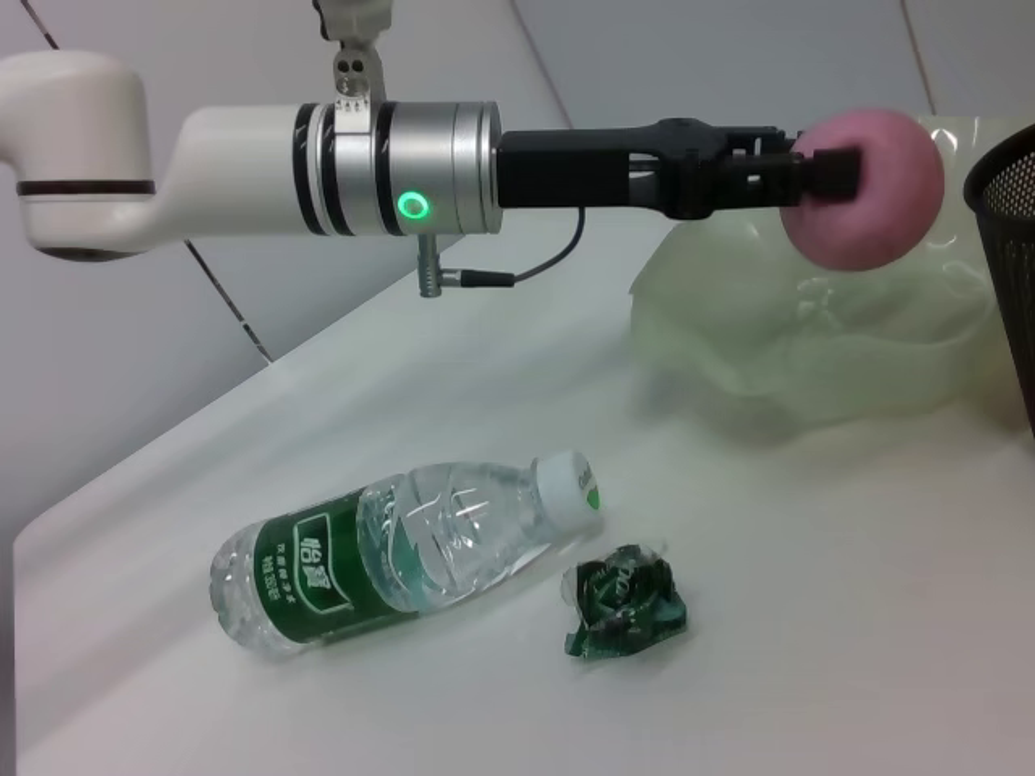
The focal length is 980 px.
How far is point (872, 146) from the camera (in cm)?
37.0
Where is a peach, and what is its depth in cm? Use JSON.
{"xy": [874, 194], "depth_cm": 37.2}
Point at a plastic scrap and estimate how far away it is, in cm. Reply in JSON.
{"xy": [629, 590], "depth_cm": 35.9}
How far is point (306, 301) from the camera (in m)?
0.892
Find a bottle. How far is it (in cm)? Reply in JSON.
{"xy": [406, 542], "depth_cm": 41.1}
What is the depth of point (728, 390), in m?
0.384
